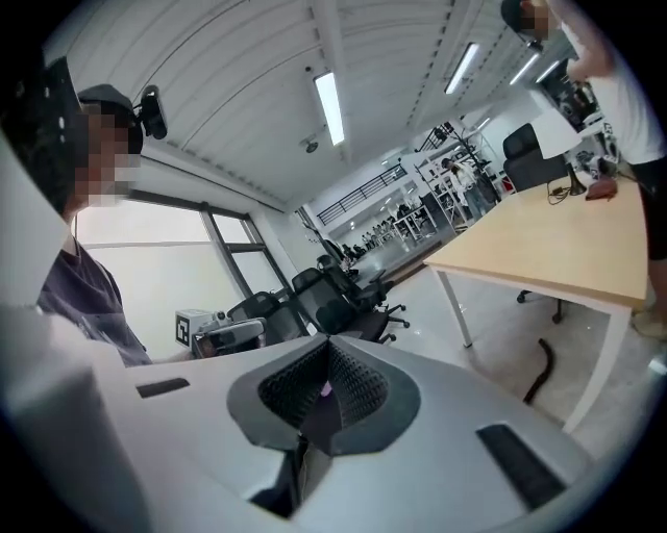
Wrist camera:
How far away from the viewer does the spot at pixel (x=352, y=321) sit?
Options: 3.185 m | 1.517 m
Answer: 1.517 m
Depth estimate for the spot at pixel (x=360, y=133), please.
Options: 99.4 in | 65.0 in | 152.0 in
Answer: 99.4 in
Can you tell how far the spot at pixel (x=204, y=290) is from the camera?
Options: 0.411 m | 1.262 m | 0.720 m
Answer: 1.262 m
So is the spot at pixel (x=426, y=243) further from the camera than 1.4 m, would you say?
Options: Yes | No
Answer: Yes
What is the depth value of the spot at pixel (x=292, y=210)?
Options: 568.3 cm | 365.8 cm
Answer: 365.8 cm
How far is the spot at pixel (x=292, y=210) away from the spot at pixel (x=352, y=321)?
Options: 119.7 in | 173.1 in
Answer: 119.7 in
